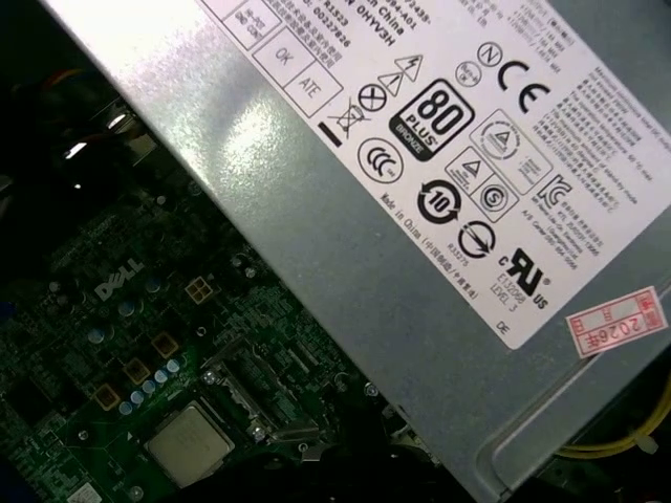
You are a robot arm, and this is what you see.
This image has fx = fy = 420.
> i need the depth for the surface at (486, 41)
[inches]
About 2.6 inches
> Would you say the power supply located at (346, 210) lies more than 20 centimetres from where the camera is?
No
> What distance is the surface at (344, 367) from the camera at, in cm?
About 20.4 centimetres
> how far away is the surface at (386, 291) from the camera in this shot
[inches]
About 2.5 inches
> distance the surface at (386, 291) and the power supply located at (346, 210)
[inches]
About 0.6 inches
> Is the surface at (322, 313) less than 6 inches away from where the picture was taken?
Yes
